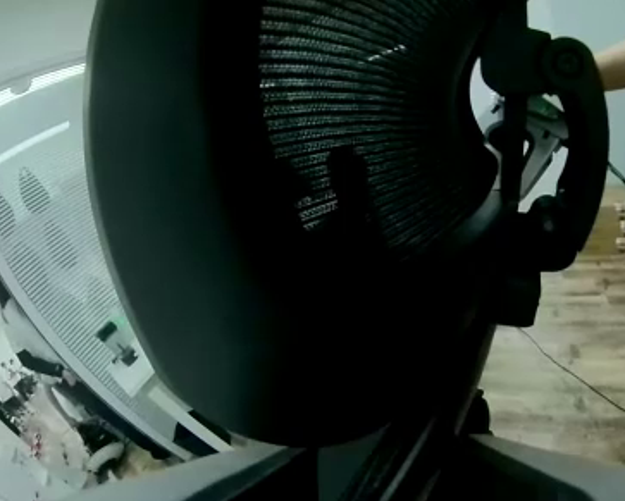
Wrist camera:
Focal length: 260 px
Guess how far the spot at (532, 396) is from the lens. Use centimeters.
71.7cm.
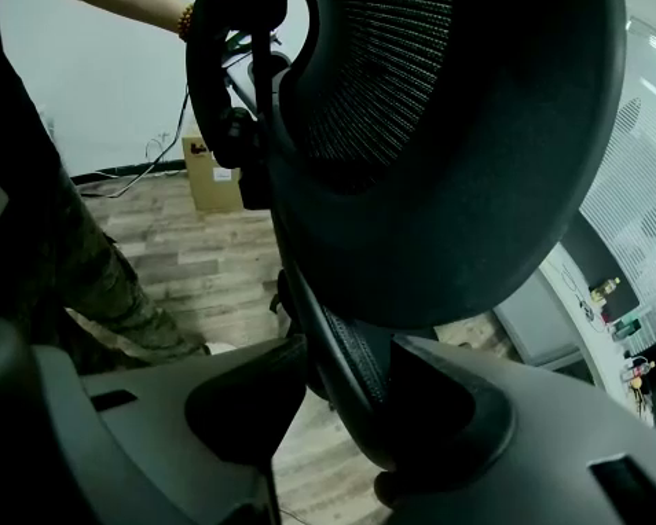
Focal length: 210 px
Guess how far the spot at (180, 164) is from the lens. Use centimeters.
141.5cm.
